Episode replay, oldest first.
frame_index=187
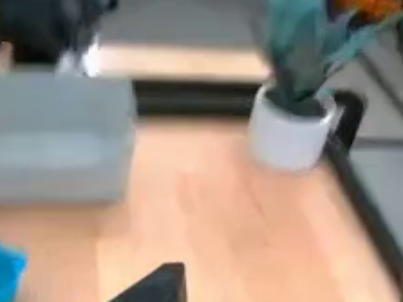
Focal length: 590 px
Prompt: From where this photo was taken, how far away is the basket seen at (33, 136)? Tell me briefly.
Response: Maybe 0.68 m.

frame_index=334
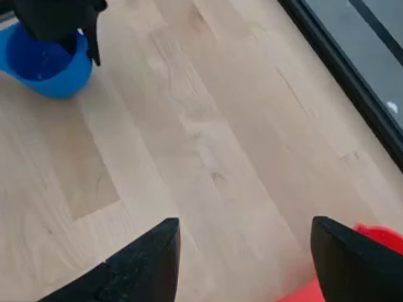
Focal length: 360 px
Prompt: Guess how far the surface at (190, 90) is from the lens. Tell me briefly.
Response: Close to 0.41 m.

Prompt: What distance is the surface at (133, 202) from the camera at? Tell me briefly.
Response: Roughly 0.35 m.

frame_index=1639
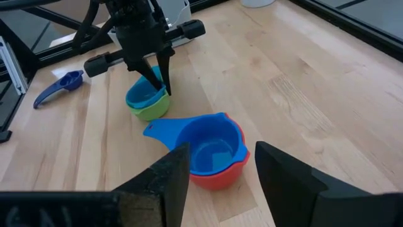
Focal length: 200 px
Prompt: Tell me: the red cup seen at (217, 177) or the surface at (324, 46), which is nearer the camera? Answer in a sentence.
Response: The red cup seen at (217, 177) is closer to the camera.

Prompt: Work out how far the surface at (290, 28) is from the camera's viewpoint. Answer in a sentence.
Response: It's 0.44 m away.

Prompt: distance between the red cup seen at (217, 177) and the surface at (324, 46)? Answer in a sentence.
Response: I'd say 0.33 m.

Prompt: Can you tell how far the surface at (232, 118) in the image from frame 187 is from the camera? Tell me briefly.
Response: 0.79 m or so.

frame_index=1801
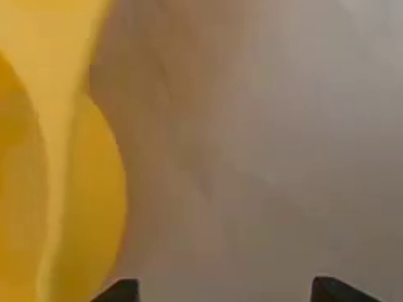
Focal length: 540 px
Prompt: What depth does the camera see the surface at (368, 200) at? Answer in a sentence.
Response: It's about 0.11 m away.

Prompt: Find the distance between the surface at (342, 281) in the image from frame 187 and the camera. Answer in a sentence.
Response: It's 0.59 m away.

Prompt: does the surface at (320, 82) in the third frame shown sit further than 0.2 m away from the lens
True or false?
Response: True.

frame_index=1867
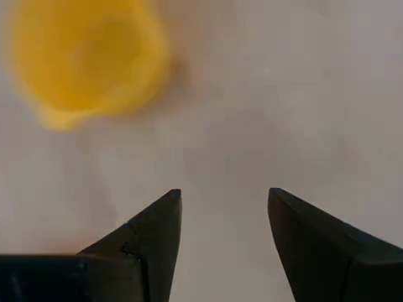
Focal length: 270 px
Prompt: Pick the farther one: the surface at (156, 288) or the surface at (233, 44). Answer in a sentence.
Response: It's the surface at (233, 44).

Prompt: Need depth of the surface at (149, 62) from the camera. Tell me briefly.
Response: 0.17 m.

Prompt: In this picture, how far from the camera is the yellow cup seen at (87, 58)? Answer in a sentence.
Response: It's roughly 0.17 m from the lens.

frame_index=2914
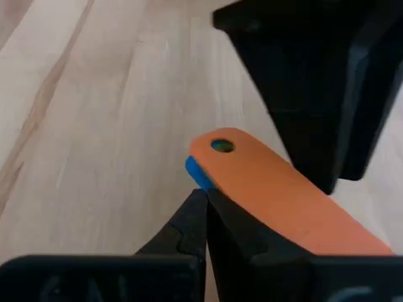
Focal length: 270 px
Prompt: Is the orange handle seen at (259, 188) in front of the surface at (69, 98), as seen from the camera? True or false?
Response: True.

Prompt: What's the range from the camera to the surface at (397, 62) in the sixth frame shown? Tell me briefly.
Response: Roughly 0.12 m.

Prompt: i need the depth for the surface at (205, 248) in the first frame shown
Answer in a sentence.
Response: Its depth is about 0.60 m.

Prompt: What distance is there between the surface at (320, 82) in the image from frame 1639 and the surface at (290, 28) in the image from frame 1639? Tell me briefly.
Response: Around 0.18 m.

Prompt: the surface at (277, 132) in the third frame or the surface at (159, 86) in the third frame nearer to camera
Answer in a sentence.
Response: The surface at (277, 132) in the third frame is closer to the camera.

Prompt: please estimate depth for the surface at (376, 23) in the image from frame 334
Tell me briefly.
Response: Around 1.75 m.

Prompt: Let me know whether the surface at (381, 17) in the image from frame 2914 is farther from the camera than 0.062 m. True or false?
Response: True.

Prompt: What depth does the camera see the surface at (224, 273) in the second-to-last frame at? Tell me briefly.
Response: Close to 0.17 m.

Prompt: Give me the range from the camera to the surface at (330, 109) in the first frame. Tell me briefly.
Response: Roughly 0.71 m from the viewpoint.

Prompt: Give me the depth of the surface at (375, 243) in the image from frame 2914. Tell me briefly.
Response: Roughly 0.09 m from the viewpoint.

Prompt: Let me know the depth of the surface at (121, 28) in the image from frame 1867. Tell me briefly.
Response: Close to 0.17 m.

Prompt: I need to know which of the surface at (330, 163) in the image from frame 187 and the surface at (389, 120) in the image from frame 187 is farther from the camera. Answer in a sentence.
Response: The farther one is the surface at (389, 120) in the image from frame 187.

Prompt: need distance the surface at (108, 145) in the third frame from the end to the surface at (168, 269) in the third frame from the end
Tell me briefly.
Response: Straight line: 0.03 m.

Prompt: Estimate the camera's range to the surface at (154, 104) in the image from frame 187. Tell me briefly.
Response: Maybe 0.76 m.

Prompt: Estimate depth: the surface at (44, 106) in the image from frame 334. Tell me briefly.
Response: About 0.38 m.

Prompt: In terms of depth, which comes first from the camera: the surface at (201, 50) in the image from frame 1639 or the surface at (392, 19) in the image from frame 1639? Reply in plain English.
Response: The surface at (201, 50) in the image from frame 1639, I think.

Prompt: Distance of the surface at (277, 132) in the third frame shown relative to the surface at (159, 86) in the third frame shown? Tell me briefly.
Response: Around 0.20 m.

